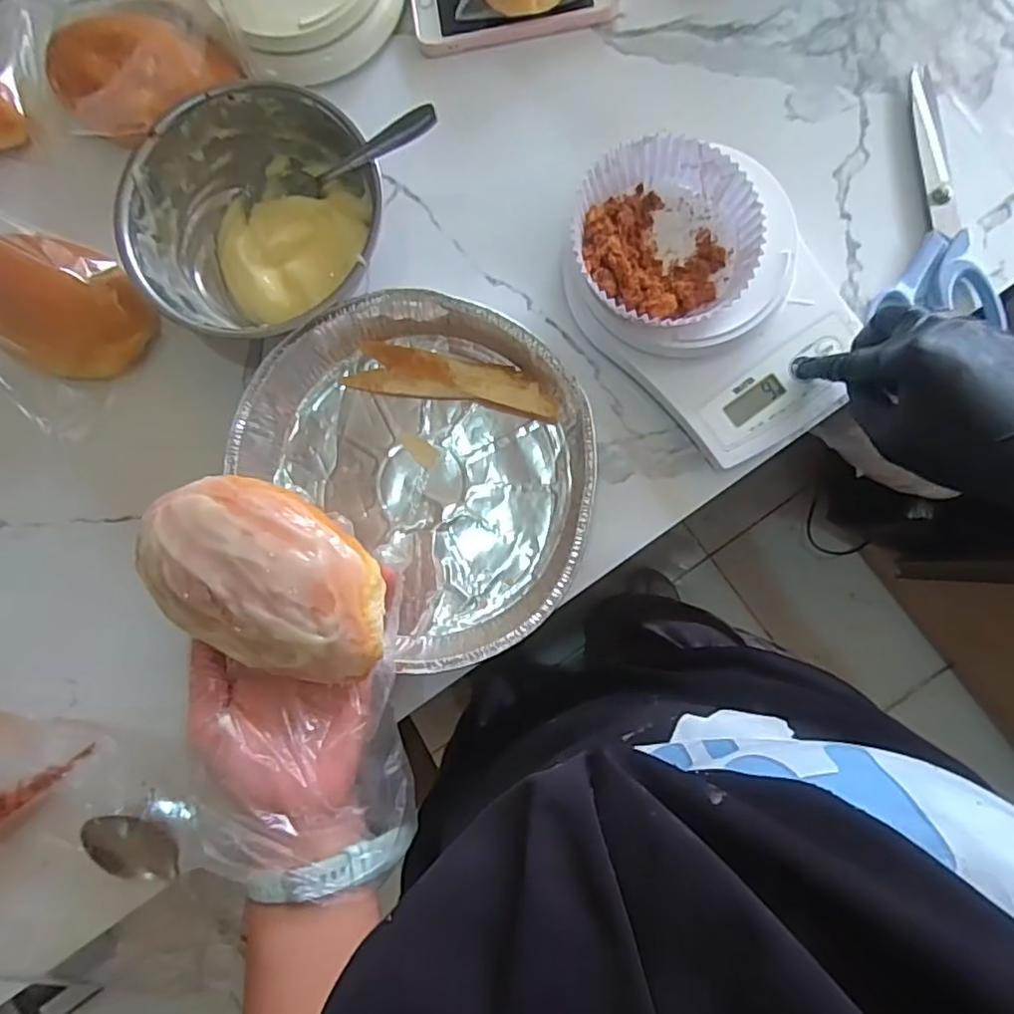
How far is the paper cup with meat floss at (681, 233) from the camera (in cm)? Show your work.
Endpoints: (574, 231), (766, 231)
Real size ≈ 10.9 cm
Size in the image = 766 - 574 = 192 px
Focal length ≈ 640 px
Distance from the camera = focal length * real size / size in the image = 640 * 10.9 / 192 = 36.3 cm
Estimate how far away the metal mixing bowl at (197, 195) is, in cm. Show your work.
Endpoints: (114, 210), (381, 210)
Real size ≈ 17.1 cm
Size in the image = 381 - 114 = 267 px
Distance from the camera = focal length * real size / size in the image = 640 * 17.1 / 267 = 41.0 cm
